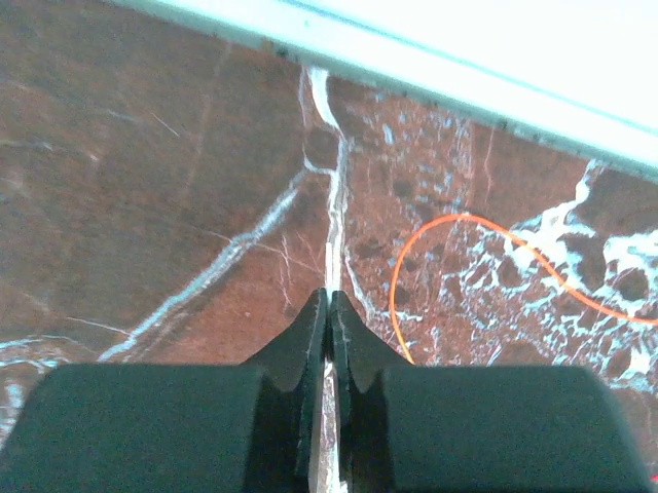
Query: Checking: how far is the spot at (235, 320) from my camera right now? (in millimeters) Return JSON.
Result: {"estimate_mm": 180}
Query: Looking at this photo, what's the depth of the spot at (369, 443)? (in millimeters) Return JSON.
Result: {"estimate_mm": 41}
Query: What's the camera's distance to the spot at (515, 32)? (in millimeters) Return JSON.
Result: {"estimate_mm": 218}
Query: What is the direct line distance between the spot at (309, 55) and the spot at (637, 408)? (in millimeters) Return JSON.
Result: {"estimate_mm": 269}
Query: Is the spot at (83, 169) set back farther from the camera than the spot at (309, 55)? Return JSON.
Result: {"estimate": false}
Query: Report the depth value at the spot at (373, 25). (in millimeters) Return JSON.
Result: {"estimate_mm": 202}
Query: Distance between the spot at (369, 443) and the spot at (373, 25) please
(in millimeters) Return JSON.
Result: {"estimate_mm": 209}
